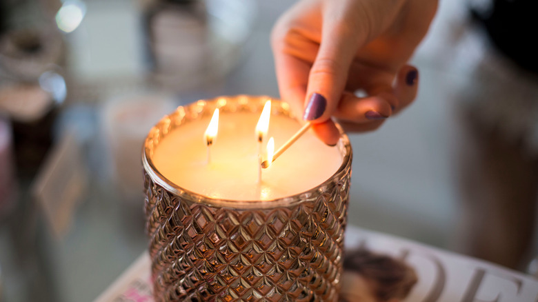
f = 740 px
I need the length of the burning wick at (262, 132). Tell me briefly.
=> Looks like 1.6 inches.
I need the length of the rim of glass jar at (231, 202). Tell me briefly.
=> Looks like 3.7 inches.
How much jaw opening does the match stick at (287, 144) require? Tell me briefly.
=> roughly 0.1 inches
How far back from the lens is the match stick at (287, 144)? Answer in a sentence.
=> I'd estimate 14.4 inches.
